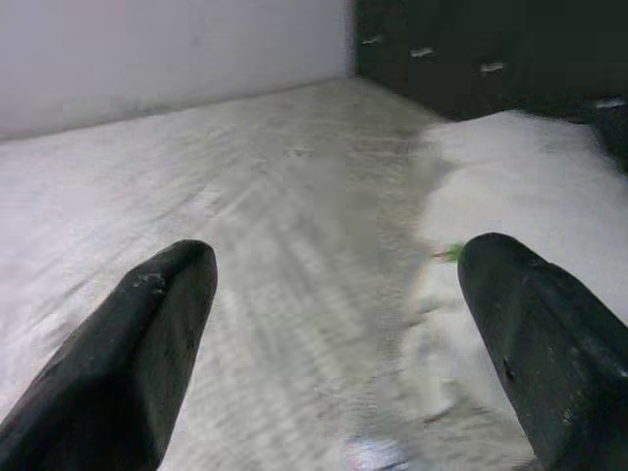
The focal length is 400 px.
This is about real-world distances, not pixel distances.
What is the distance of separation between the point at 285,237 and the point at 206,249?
637mm

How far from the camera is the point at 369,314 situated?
571 mm

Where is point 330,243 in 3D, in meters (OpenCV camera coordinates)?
(0.023, 0.012, 0.709)

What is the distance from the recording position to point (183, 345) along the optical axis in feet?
0.260

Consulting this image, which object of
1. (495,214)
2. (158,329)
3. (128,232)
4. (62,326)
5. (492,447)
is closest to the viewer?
(158,329)

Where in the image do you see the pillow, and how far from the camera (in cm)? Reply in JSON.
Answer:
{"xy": [511, 197], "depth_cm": 50.5}

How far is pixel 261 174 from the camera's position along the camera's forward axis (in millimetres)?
920

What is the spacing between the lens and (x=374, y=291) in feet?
1.982

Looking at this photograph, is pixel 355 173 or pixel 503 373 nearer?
pixel 503 373

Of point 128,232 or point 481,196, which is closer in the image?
point 481,196

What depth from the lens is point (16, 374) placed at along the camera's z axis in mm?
535

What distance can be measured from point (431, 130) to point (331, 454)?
0.620 metres

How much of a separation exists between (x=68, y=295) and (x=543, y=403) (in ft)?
2.414

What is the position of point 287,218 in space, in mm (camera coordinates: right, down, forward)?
(-57, -37, 779)

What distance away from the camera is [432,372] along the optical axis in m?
0.450

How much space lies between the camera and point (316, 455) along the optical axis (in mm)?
423

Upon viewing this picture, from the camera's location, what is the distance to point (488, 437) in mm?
421

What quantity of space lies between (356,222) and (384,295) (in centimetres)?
19.8
